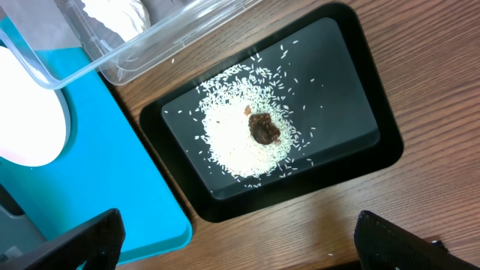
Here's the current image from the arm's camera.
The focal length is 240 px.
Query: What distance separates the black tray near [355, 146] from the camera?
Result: 0.307 meters
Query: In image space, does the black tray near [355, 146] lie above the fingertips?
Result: Yes
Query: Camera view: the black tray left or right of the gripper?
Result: Right
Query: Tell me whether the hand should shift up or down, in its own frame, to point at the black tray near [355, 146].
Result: Down
